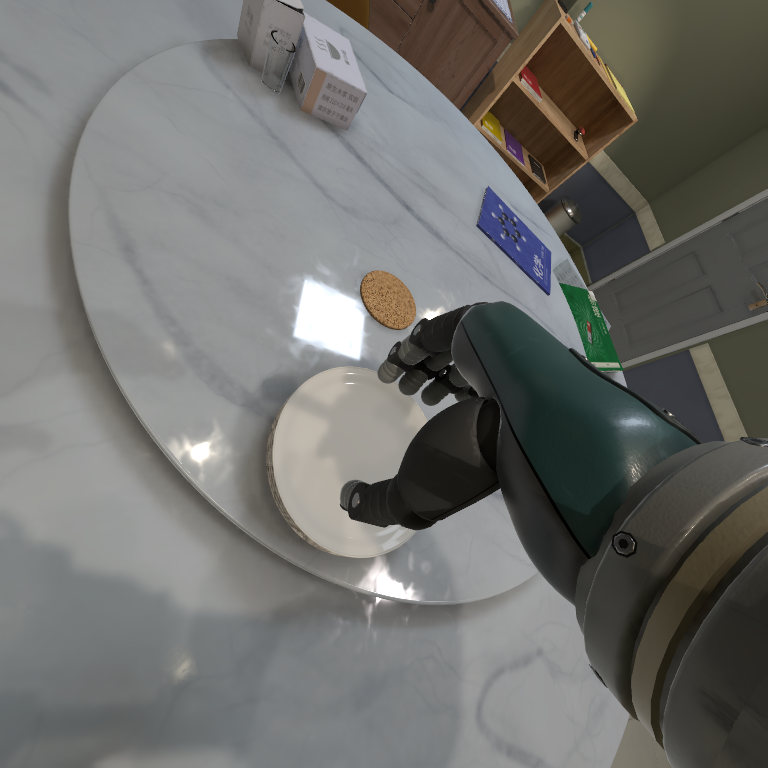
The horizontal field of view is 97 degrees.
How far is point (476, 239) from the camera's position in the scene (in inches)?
28.94

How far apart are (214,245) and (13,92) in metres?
0.240

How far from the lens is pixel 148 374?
30.4cm

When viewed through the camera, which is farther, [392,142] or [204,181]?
[392,142]

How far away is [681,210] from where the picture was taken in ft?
8.664

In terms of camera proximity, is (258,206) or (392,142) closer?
(258,206)

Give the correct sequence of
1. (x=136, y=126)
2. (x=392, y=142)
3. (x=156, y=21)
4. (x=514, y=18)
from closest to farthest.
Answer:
1. (x=136, y=126)
2. (x=156, y=21)
3. (x=392, y=142)
4. (x=514, y=18)

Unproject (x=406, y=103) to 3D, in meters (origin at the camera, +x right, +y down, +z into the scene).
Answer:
(0.056, -0.695, 0.832)

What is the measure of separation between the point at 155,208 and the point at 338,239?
0.226 m

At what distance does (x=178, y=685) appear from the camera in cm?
26.7

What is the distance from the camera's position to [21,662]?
22.9 cm

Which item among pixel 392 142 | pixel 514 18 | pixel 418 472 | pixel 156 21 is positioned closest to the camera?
pixel 418 472

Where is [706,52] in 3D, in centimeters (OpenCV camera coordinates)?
(193.6, -199.0, 201.4)

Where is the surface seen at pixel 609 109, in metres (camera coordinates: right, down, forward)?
(1.506, -1.834, 2.242)

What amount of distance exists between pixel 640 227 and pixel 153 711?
3.873m

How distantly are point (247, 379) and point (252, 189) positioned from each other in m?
0.267

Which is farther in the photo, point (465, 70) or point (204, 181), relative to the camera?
point (465, 70)

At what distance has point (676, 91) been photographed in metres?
2.189

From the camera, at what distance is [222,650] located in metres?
0.289

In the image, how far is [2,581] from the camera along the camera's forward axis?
237 mm

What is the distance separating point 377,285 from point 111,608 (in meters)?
0.450

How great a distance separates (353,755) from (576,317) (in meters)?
0.978

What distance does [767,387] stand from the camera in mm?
1969
